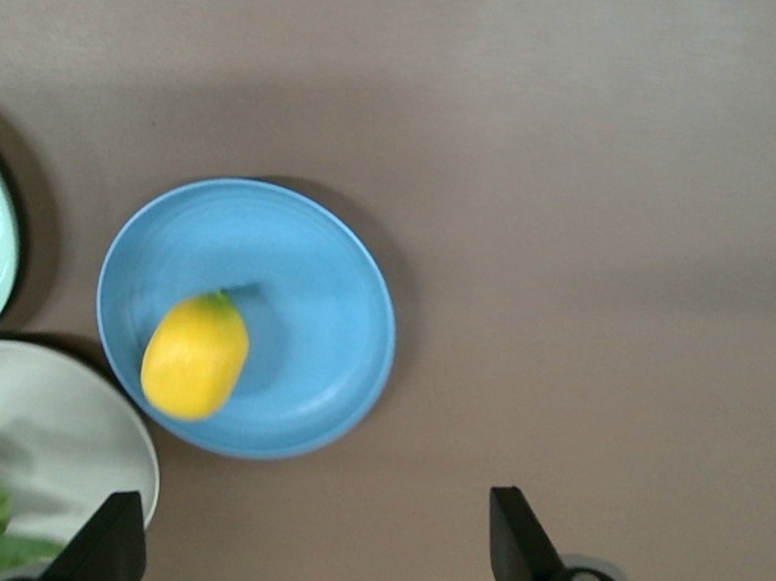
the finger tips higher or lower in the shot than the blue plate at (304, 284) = lower
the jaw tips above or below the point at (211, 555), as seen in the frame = above
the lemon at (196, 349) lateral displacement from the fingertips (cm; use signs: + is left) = +8.4
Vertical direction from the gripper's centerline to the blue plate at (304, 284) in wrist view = up
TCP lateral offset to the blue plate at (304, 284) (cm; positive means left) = +2.3
